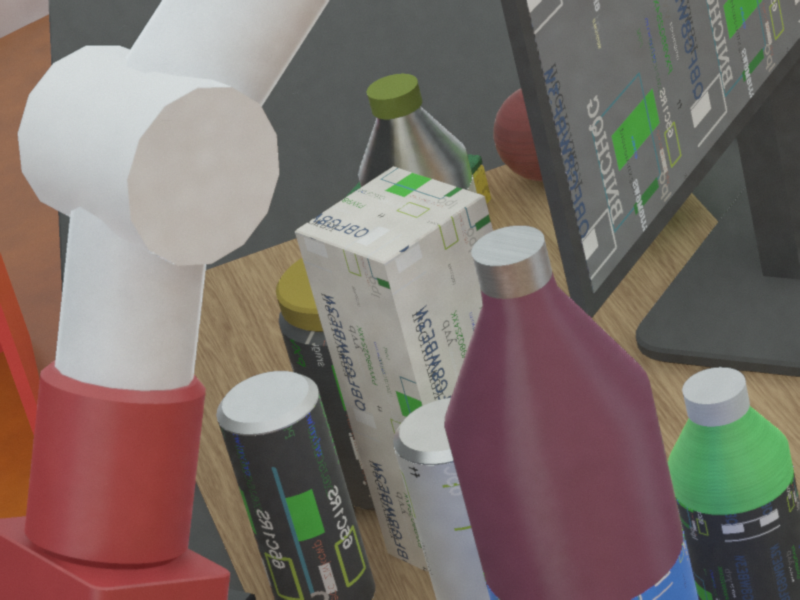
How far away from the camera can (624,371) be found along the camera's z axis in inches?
45.26

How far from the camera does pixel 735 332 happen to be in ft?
5.223

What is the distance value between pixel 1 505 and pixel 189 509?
2.246 metres

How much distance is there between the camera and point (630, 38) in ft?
4.573

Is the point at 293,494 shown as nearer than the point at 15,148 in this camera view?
Yes

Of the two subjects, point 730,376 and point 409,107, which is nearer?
point 730,376

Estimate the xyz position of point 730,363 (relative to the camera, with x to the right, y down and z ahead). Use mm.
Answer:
(186, 36, 1574)

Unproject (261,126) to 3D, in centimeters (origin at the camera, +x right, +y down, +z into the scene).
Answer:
(-4.2, -5.3, 85.2)

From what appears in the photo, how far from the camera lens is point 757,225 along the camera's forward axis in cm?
161.7

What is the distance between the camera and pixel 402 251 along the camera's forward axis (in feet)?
4.459

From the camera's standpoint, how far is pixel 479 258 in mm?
1126

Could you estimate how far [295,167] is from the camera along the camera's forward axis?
191.5 centimetres

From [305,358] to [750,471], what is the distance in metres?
0.279

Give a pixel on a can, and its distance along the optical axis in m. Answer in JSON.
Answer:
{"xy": [294, 489], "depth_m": 1.409}

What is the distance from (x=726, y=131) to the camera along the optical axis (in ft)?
4.914

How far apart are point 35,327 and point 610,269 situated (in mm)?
2091

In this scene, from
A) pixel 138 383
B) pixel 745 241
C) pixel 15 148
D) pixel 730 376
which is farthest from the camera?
pixel 15 148

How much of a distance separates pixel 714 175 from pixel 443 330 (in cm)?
43.2
